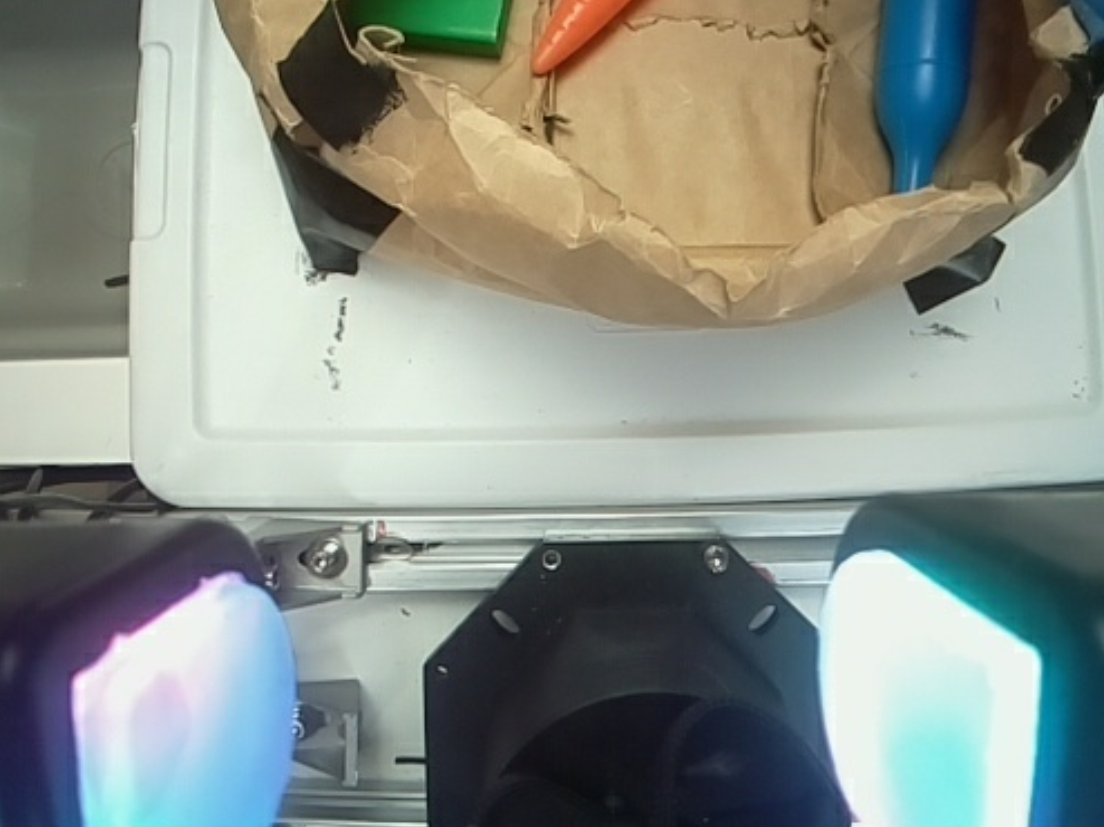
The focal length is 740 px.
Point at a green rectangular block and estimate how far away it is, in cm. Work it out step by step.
Position in the image: (450, 10)
Opposite edges: (350, 0), (506, 15)
Size in the image = √((506 - 350)² + (15 - 0)²) = 157 px
True size ≈ 6.3 cm
Depth = focal length × true size / size in the image = 740 × 6.3 / 157 = 29.7 cm
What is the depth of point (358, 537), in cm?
27.4
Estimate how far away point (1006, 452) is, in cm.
27.2
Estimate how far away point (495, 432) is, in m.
0.28
